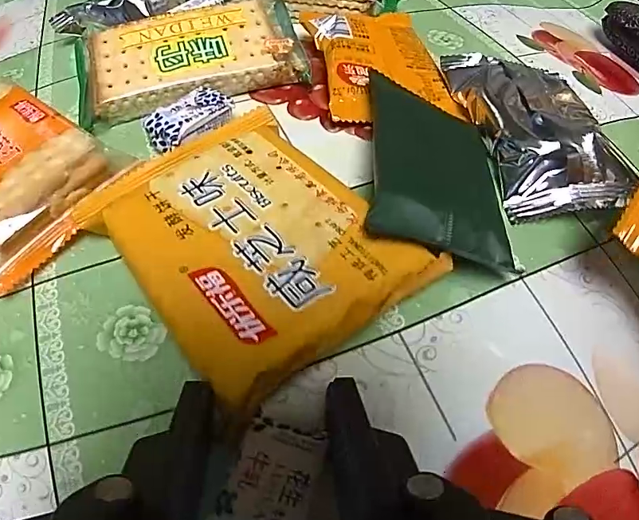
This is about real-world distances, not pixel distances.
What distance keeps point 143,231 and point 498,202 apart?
12.2 cm

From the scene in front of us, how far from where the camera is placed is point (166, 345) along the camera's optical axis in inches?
5.38

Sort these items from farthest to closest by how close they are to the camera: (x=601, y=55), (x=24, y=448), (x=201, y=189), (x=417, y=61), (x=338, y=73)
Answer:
1. (x=601, y=55)
2. (x=417, y=61)
3. (x=338, y=73)
4. (x=201, y=189)
5. (x=24, y=448)

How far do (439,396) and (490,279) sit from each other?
1.81 inches

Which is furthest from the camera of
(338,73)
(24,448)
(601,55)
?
(601,55)

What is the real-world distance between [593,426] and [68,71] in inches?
11.34

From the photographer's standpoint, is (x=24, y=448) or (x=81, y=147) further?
(x=81, y=147)

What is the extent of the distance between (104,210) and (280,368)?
76 millimetres

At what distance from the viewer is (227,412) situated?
114mm

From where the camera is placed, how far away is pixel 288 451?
0.115 meters

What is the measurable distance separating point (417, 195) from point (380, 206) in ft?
0.049

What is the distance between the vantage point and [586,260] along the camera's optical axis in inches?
6.45

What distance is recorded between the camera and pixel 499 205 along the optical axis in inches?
6.80

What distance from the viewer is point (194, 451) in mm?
91

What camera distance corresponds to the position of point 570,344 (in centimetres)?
14.2

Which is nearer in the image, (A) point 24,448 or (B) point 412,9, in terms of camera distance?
(A) point 24,448

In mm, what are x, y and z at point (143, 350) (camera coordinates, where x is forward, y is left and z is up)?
(135, 51, -26)

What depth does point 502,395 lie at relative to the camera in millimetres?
131

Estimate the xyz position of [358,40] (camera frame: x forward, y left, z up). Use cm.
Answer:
(21.4, -2.0, 10.3)

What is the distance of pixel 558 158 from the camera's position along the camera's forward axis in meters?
0.167

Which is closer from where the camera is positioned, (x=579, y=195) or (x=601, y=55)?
(x=579, y=195)

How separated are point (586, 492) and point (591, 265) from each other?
0.275 feet

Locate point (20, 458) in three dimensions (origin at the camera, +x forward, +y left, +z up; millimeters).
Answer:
(110, 82, -56)
